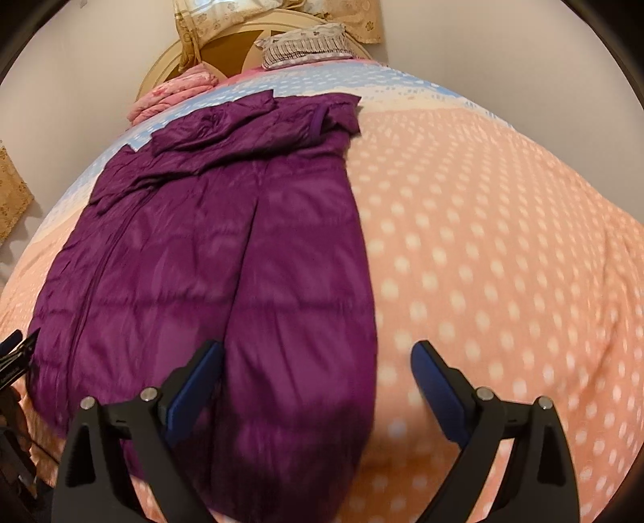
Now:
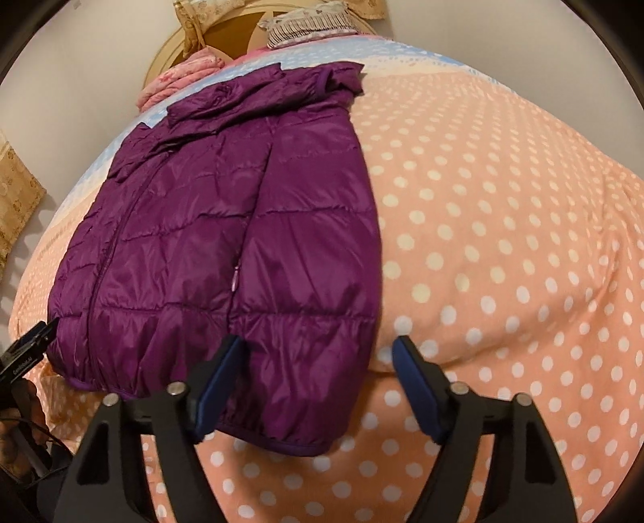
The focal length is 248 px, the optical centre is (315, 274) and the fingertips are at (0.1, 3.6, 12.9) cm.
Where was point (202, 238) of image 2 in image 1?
[179, 325]
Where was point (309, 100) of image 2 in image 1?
[302, 145]
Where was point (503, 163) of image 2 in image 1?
[511, 234]
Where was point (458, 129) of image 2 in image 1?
[465, 190]
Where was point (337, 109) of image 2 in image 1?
[333, 159]
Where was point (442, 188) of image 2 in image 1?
[447, 271]
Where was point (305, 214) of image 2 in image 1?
[294, 311]
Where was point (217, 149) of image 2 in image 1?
[198, 199]
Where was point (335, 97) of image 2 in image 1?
[331, 142]
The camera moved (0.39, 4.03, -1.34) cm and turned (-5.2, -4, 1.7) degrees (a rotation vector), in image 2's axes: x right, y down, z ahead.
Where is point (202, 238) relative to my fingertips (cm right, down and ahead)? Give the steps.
Same point in image 1: (179, 325)
Lens distortion: too large to triangulate
Depth ≈ 13.7 cm
Right of the camera ≈ -6.8 cm
Down from the camera ≈ -2.1 cm
Offset = (right, down, depth) - fingertips = (-6.8, -2.1, 13.7) - (0.1, 3.6, 12.9) = (-6.9, -5.7, 0.8) cm
Between the fingers? no
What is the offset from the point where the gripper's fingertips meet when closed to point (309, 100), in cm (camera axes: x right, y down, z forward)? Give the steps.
Same point in image 1: (302, 145)
Lens distortion: too large to triangulate
Depth ≈ 20.6 cm
Right of the camera ≈ -0.6 cm
Down from the camera ≈ -17.6 cm
Offset = (right, down, depth) - fingertips = (-0.6, -17.6, 20.6) - (0.1, 3.6, 12.9) = (-0.7, -21.2, 7.7) cm
Between the fingers? no
